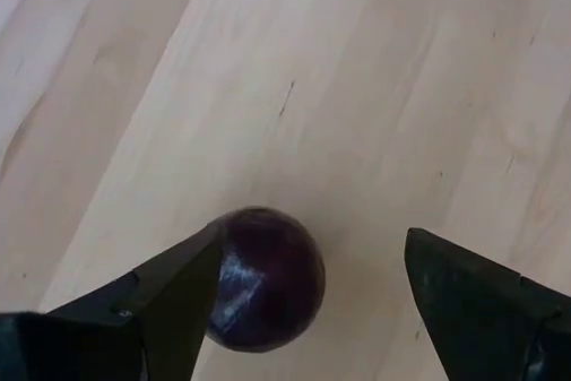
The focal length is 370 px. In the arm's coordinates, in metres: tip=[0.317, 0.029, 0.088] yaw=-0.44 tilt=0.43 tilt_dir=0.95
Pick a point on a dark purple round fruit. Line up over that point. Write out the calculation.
Dark purple round fruit: at (262, 277)
Spot straight below the gripper: (294, 232)
Error right in the picture ~ -0.015 m
Error up in the picture ~ -0.019 m
Picture right, in the arm's axes = (cos(yaw), sin(yaw)) = (cos(-0.44), sin(-0.44)) = (0.905, -0.426)
Picture up, in the arm's axes = (-sin(yaw), cos(yaw)) = (0.426, 0.905)
Move = error right * picture right + error up * picture up = -0.015 * (0.905, -0.426) + (-0.019) * (0.426, 0.905) = (-0.022, -0.011) m
New position = tip + move = (0.317, 0.029) + (-0.022, -0.011) = (0.295, 0.018) m
Distance to move = sqrt((-0.022)**2 + (-0.011)**2) = 0.025 m
Lined up before the move (within 0.02 m)? 0.025 >= 0.02, so no
